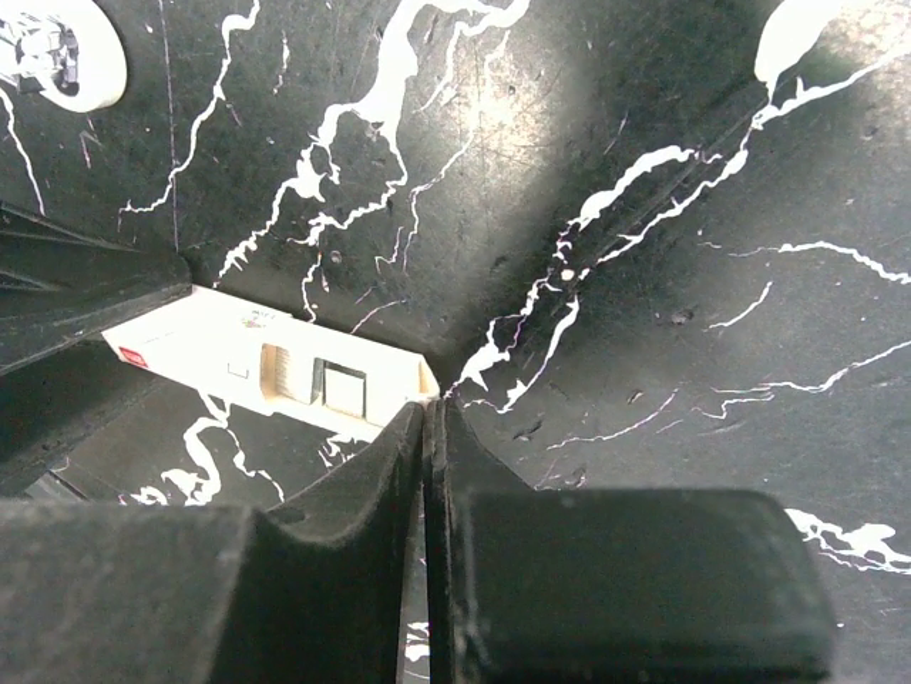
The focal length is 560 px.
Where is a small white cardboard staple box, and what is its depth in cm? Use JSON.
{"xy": [242, 352], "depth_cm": 15.5}
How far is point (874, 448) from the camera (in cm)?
12.9
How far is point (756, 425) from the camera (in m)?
0.14
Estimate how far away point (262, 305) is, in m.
0.17
